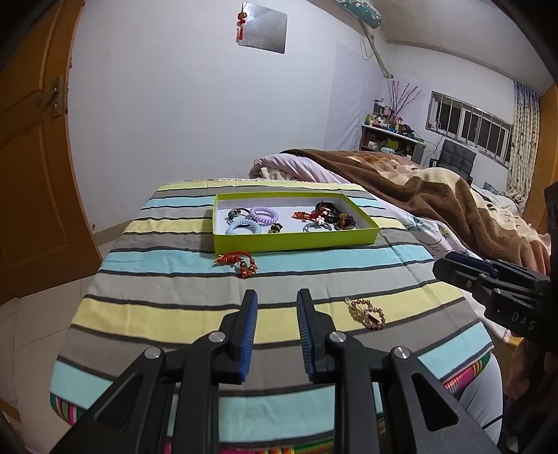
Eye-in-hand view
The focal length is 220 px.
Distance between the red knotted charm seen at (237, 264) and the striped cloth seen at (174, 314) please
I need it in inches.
4.4 in
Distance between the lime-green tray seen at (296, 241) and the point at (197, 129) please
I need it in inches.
47.5 in
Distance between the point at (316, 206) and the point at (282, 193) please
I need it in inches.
2.9 in
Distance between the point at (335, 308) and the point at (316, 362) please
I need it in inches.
7.3 in
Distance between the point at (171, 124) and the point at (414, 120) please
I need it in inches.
103.7 in
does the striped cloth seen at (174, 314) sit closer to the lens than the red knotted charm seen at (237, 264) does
yes
